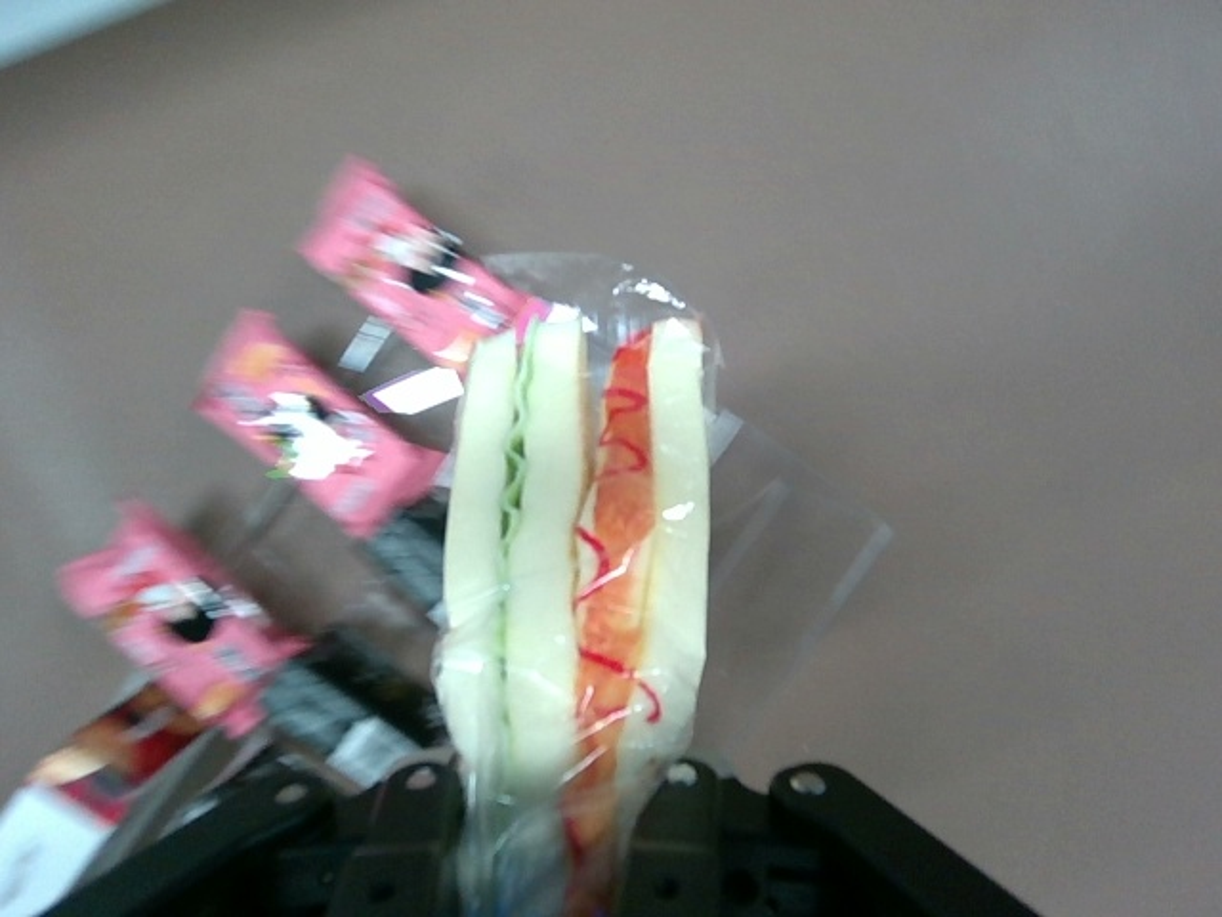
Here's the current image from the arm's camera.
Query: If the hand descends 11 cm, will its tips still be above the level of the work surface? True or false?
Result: True
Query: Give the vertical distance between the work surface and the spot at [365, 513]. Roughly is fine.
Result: The spot at [365, 513] is 6 cm above the work surface.
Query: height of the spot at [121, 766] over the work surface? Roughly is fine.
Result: Relative to the work surface, the height of the spot at [121, 766] is 10 cm.
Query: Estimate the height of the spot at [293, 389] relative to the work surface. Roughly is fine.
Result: Measured up from the work surface, the spot at [293, 389] is at 7 cm.
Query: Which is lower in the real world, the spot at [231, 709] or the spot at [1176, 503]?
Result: Of the spot at [231, 709] and the spot at [1176, 503], the spot at [1176, 503] is lower.
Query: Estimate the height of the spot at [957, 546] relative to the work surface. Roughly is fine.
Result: The spot at [957, 546] is 0 cm above the work surface.
